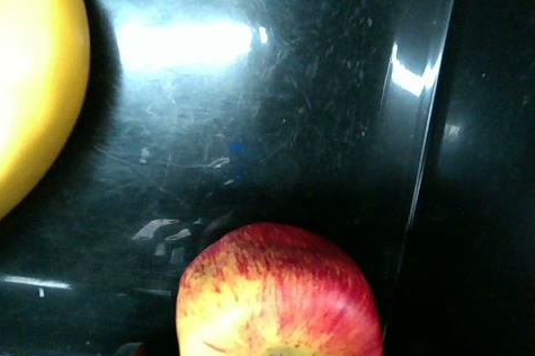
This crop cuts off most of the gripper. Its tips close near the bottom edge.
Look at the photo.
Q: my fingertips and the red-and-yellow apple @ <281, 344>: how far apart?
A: around 42 millimeters
